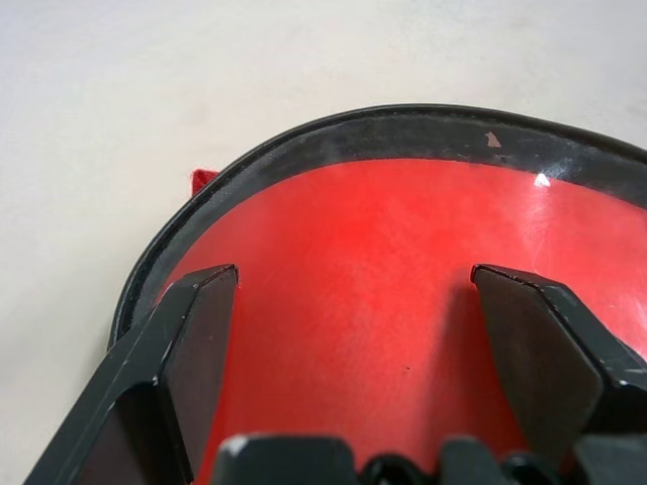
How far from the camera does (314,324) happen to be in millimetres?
104

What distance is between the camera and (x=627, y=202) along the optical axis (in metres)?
0.127

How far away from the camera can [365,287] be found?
11.1 cm

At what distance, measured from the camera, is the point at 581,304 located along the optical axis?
0.233 ft

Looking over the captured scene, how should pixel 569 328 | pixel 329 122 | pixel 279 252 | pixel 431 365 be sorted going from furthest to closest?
1. pixel 329 122
2. pixel 279 252
3. pixel 431 365
4. pixel 569 328

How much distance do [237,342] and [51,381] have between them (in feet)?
0.214

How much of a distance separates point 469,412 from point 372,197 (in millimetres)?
72

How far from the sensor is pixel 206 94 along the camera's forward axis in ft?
0.749

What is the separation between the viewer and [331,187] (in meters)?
0.138

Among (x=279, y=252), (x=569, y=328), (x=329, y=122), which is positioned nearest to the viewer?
(x=569, y=328)

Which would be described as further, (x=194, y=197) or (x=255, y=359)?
(x=194, y=197)

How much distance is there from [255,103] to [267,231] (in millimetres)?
121

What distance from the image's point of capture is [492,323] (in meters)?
0.095

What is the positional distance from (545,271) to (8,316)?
0.570 ft

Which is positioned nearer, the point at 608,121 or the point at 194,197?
the point at 194,197

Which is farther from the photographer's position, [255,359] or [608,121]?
[608,121]

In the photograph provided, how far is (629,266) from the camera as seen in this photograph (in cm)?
11.3

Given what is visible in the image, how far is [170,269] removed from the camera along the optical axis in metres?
0.119

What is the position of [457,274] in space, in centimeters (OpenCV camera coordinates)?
(3.8, 0.8, 11.3)

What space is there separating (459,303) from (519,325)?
26 millimetres

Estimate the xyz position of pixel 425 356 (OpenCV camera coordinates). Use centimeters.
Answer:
(2.5, 2.8, 9.8)

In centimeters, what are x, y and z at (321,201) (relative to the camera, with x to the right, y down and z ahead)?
(-0.1, -1.5, 13.4)

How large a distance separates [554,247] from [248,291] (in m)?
0.091
